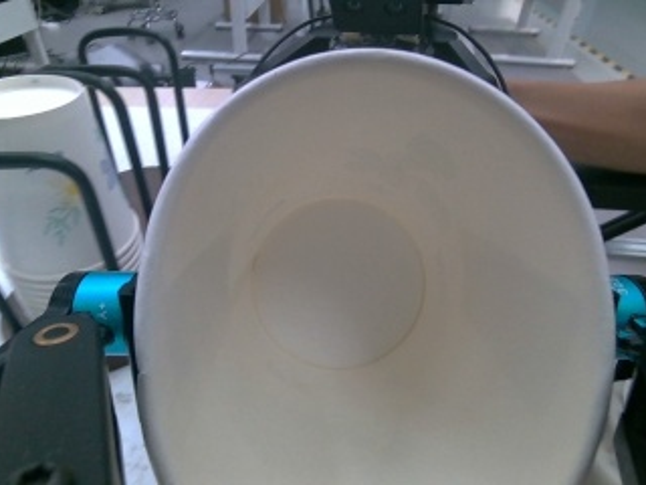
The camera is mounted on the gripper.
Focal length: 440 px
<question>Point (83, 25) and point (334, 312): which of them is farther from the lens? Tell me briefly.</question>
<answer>That would be point (83, 25).</answer>
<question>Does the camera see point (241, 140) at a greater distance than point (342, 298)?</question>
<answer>no</answer>
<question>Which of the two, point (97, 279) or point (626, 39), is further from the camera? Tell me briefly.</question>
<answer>I'd go with point (626, 39).</answer>
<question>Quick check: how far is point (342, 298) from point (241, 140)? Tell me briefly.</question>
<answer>Somewhere around 5.7 cm.</answer>
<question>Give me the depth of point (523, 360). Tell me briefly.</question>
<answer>It's roughly 8.5 cm from the lens.</answer>
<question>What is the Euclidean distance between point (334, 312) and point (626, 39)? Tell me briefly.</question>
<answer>Around 403.0 cm, point to point.</answer>
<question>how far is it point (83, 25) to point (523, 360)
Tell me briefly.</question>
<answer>Looks like 370.3 cm.</answer>
